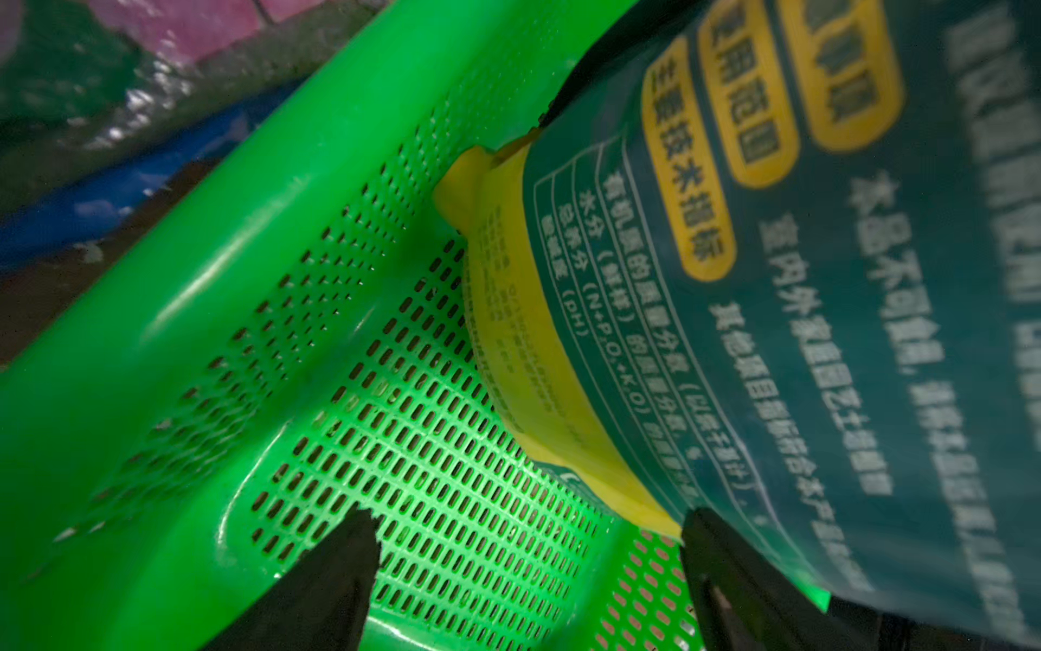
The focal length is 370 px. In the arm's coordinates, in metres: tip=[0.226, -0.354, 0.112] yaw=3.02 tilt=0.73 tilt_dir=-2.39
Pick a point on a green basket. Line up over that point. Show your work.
Green basket: pixel (255, 387)
Spot straight below the gripper: (428, 444)
Offset right in the picture ~ -0.064 m
Offset up in the picture ~ 0.032 m
Picture right, in the arm's axes = (cos(yaw), sin(yaw)) = (cos(3.02), sin(3.02)) = (-0.993, 0.121)
Picture up, in the arm's axes = (-sin(yaw), cos(yaw)) = (-0.121, -0.993)
Move = offset right * picture right + offset up * picture up = -0.064 * (-0.993, 0.121) + 0.032 * (-0.121, -0.993) = (0.060, -0.040) m
Goal = tip + move = (0.226, -0.354) + (0.060, -0.040) = (0.286, -0.394) m
Length of the move = sqrt(0.060**2 + (-0.040)**2) = 0.072 m
Already lined up (within 0.02 m)? 0.072 >= 0.02, so no
